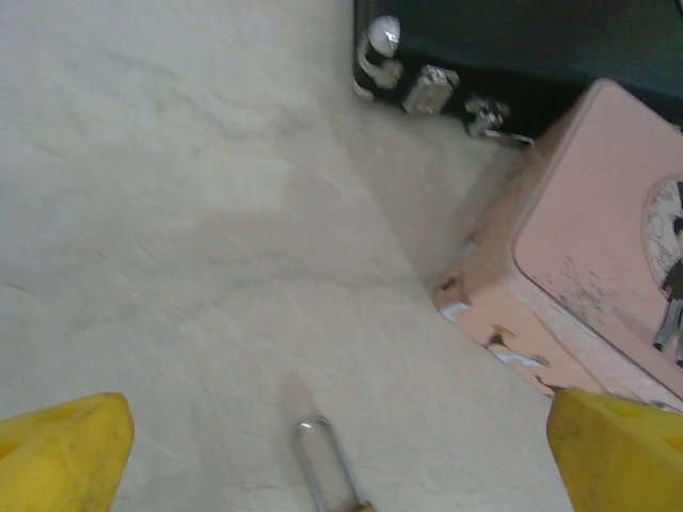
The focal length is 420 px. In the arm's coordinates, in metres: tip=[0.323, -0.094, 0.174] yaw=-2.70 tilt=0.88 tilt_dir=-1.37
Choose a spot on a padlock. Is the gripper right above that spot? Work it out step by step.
Padlock: at (326, 469)
Spot straight below the gripper: (258, 425)
Offset right in the picture: about 0.039 m
Offset up in the picture: about -0.024 m
Picture right, in the arm's axes = (cos(yaw), sin(yaw)) = (cos(-2.70), sin(-2.70)) = (-0.904, -0.427)
Picture up, in the arm's axes = (-sin(yaw), cos(yaw)) = (0.427, -0.904)
Move = offset right * picture right + offset up * picture up = 0.039 * (-0.904, -0.427) + (-0.024) * (0.427, -0.904) = (-0.046, 0.005) m
New position = tip + move = (0.323, -0.094) + (-0.046, 0.005) = (0.277, -0.089) m
Length of the move = sqrt((-0.046)^2 + 0.005^2) = 0.046 m
Lined up (within 0.02 m)? 0.046 >= 0.02, so no
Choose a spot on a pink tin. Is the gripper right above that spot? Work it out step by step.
Pink tin: at (576, 267)
Spot straight below the gripper: (258, 425)
Offset right in the picture: about 0.148 m
Offset up in the picture: about 0.075 m
Picture right, in the arm's axes = (cos(yaw), sin(yaw)) = (cos(-2.70), sin(-2.70)) = (-0.904, -0.427)
Picture up, in the arm's axes = (-sin(yaw), cos(yaw)) = (0.427, -0.904)
Move = offset right * picture right + offset up * picture up = 0.148 * (-0.904, -0.427) + 0.075 * (0.427, -0.904) = (-0.102, -0.131) m
New position = tip + move = (0.323, -0.094) + (-0.102, -0.131) = (0.221, -0.225) m
Length of the move = sqrt((-0.102)^2 + (-0.131)^2) = 0.166 m
Lined up (within 0.02 m)? 0.166 >= 0.02, so no
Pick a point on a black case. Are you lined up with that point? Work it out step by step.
Black case: at (512, 43)
Spot straight below the gripper: (258, 425)
Offset right in the picture: about 0.151 m
Offset up in the picture: about 0.247 m
Picture right, in the arm's axes = (cos(yaw), sin(yaw)) = (cos(-2.70), sin(-2.70)) = (-0.904, -0.427)
Picture up, in the arm's axes = (-sin(yaw), cos(yaw)) = (0.427, -0.904)
Move = offset right * picture right + offset up * picture up = 0.151 * (-0.904, -0.427) + 0.247 * (0.427, -0.904) = (-0.031, -0.288) m
New position = tip + move = (0.323, -0.094) + (-0.031, -0.288) = (0.292, -0.382) m
Length of the move = sqrt((-0.031)^2 + (-0.288)^2) = 0.290 m
Lined up (within 0.02 m)? 0.290 >= 0.02, so no
